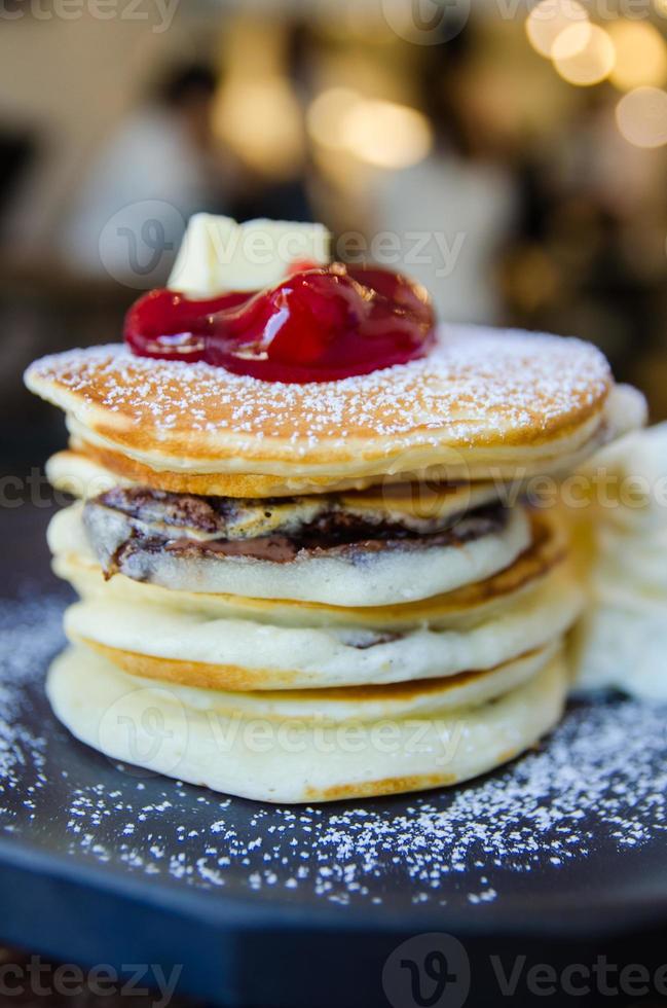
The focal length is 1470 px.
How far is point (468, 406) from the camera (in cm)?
24.9
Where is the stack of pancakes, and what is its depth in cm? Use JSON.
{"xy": [323, 562], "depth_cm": 25.4}
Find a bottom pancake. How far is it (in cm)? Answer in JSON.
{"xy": [294, 738], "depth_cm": 26.1}
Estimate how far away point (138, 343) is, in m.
0.279
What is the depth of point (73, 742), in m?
0.271
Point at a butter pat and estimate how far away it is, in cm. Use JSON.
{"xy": [244, 253], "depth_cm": 29.0}
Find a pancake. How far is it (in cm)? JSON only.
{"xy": [346, 417], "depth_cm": 24.3}
